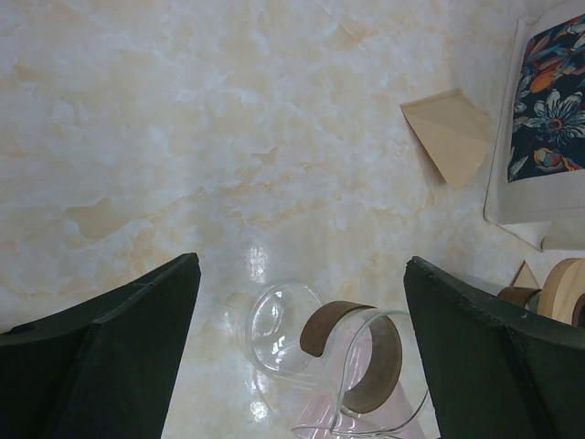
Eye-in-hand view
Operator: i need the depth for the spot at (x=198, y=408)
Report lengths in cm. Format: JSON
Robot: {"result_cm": 28.4}
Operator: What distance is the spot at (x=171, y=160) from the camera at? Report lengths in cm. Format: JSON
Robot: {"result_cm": 28.8}
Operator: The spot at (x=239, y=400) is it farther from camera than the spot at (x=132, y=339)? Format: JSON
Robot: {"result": true}
